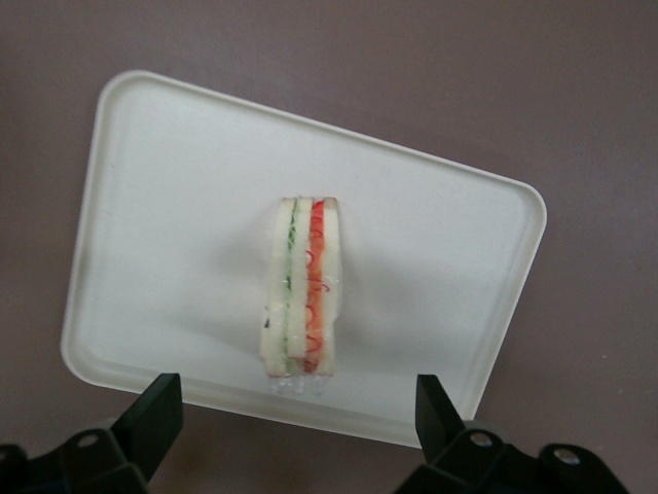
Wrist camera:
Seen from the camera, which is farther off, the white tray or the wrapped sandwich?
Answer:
For the white tray versus the wrapped sandwich, the deeper object is the white tray.
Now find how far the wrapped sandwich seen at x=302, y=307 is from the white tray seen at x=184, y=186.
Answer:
The white tray seen at x=184, y=186 and the wrapped sandwich seen at x=302, y=307 sit about 14.6 centimetres from each other.
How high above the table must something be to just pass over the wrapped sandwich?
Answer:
Measured up from the table, the highest point of the wrapped sandwich is at 10.1 centimetres.
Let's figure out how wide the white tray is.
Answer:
Side to side, the width of the white tray is about 27.0 centimetres.
